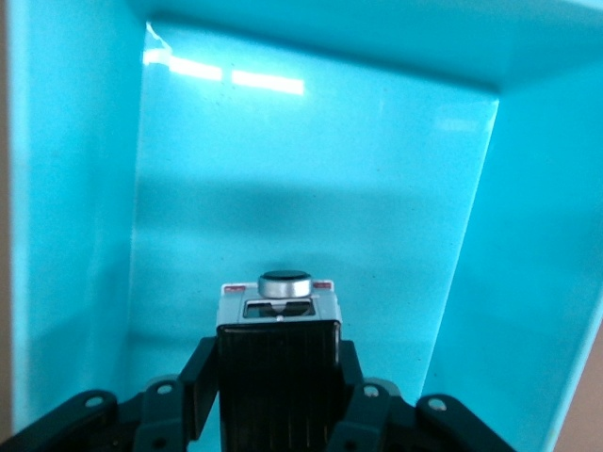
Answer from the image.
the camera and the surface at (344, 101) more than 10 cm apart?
Yes.

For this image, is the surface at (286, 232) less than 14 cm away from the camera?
No.

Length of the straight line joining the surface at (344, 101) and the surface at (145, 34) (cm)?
~11.7 cm.

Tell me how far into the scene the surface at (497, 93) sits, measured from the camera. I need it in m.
~0.232 m.

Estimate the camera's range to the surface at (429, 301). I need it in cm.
~26.6 cm.

